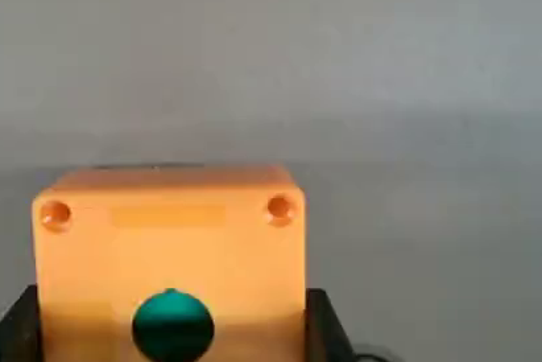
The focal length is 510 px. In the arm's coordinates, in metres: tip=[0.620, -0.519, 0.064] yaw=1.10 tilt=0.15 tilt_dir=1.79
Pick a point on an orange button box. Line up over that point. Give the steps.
Orange button box: at (170, 288)
Going straight down, the gripper lands at: (179, 303)
Offset right in the picture ~ -0.003 m
Offset up in the picture ~ 0.012 m
Picture right, in the arm's axes = (cos(yaw), sin(yaw)) = (cos(1.10), sin(1.10)) = (0.454, 0.891)
Picture up, in the arm's axes = (-sin(yaw), cos(yaw)) = (-0.891, 0.454)
Move = offset right * picture right + offset up * picture up = -0.003 * (0.454, 0.891) + 0.012 * (-0.891, 0.454) = (-0.012, 0.003) m
New position = tip + move = (0.620, -0.519) + (-0.012, 0.003) = (0.608, -0.516) m
Distance to move = sqrt((-0.012)**2 + 0.003**2) = 0.012 m
Lined up before moving (within 0.02 m)? 0.012 < 0.02, so yes
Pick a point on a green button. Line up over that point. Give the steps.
Green button: at (173, 326)
Going straight down, the gripper lands at: (179, 303)
Offset right in the picture ~ -0.003 m
Offset up in the picture ~ 0.001 m
Picture right, in the arm's axes = (cos(yaw), sin(yaw)) = (cos(1.10), sin(1.10)) = (0.454, 0.891)
Picture up, in the arm's axes = (-sin(yaw), cos(yaw)) = (-0.891, 0.454)
Move = offset right * picture right + offset up * picture up = -0.003 * (0.454, 0.891) + 0.001 * (-0.891, 0.454) = (-0.002, -0.002) m
New position = tip + move = (0.620, -0.519) + (-0.002, -0.002) = (0.618, -0.521) m
Distance to move = sqrt((-0.002)**2 + (-0.002)**2) = 0.003 m
Lined up before moving (within 0.02 m)? 0.003 < 0.02, so yes
